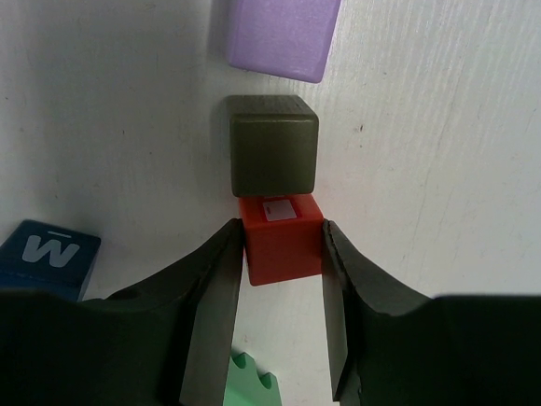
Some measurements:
Trimming the picture strip by strip from its bottom, does the blue brick seen at column 47, row 257 survive longer than the green brick seen at column 274, row 128? Answer in JSON.
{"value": "no"}

If a zoomed-in crop is centered on the red cube seen at column 283, row 224 and I want it on the blue brick seen at column 47, row 257 instead, which way do I slide the crop, left or right? Answer in JSON.
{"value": "left"}

If the left side of the image is trimmed away right up to the gripper, is the blue brick seen at column 47, row 257 removed? Answer in JSON.
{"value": "yes"}

Trimming the image from the top edge downward, which of the green brick seen at column 274, row 128 or the blue brick seen at column 47, row 257 stays visible longer? Answer in JSON.
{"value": "the blue brick"}

